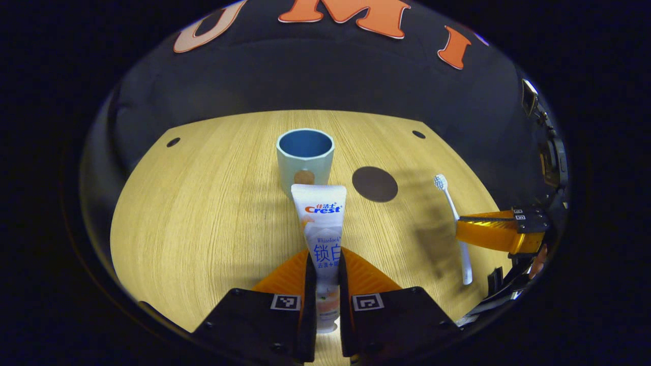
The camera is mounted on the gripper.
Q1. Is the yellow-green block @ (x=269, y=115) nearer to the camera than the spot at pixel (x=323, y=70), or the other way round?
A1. No yellow-green block in view

Q2. need distance the spot at pixel (x=308, y=278) to the spot at pixel (x=209, y=276)
(Unit: metres) Number only.
A2. 0.200

Q3. Determine whether the desktop @ (x=213, y=213) or the spot at pixel (x=229, y=187) is closer to the camera.
A3. desktop @ (x=213, y=213)

Q4. Tell me if the spot at pixel (x=347, y=139) is nearer to the camera than 0.2 meters.
A4. No

